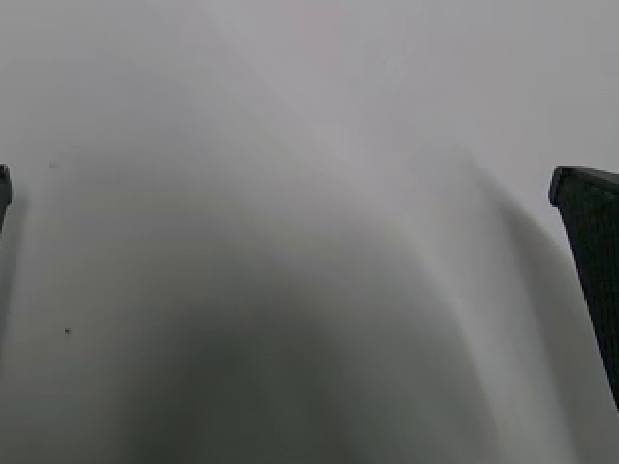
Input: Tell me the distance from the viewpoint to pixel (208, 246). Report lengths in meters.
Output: About 0.114 m.
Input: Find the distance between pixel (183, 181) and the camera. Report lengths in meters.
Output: Roughly 0.120 m from the viewpoint.
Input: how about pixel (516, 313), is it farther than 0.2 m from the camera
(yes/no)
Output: No.
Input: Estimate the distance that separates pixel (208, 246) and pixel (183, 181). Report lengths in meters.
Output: It's about 0.012 m.
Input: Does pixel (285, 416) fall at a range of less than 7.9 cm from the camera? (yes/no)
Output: No.
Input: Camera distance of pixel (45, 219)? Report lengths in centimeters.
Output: Maybe 11.1 cm.
